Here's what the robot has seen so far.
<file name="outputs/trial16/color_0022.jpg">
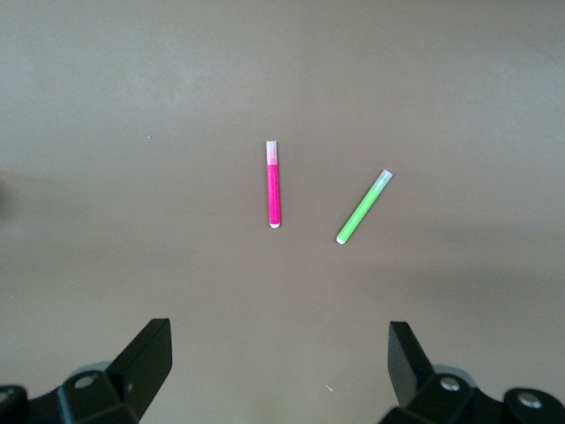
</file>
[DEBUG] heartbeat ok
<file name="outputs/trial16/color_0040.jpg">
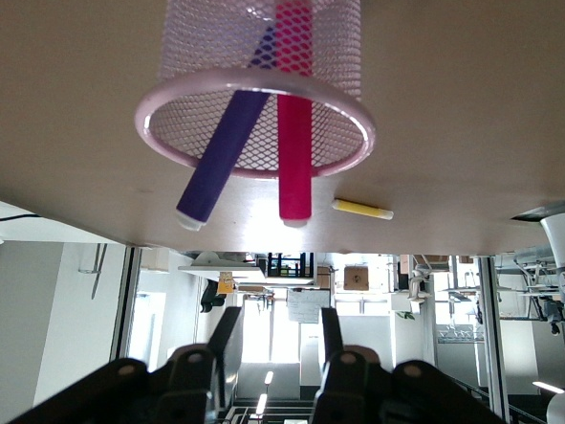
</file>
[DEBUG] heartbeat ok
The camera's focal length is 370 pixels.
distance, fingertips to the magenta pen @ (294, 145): 8.2 centimeters
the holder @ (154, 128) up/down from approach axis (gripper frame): 8.7 centimeters up
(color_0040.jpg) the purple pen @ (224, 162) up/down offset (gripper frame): 7.5 centimeters up
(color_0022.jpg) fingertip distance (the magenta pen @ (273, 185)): 41.2 centimeters
